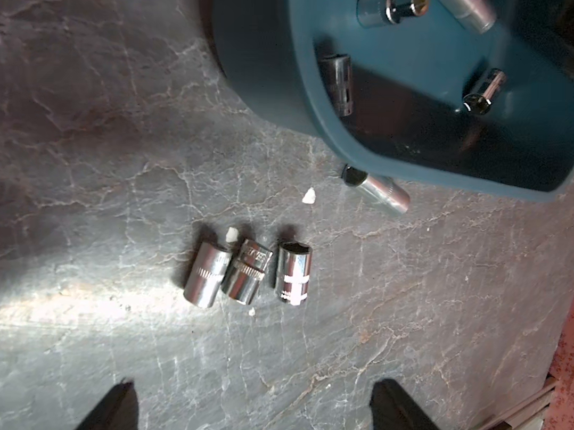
Q: side-to-side offset of the chrome socket @ x=387, y=3 from fingertips
(in meters) A rough figure will do.
A: Right: 0.06 meters
Q: Am I to the right of the short socket @ x=213, y=256, meaning I should slide left?
A: Yep
Q: What's the distance to the chrome socket @ x=387, y=3 from the camera position in meters? A rough figure will do.
A: 0.16 meters
Q: wrist cam: the chrome socket @ x=387, y=3 above or below the jaws' center line, how far
(in meters) A rough figure will do.
A: Up: 0.09 meters
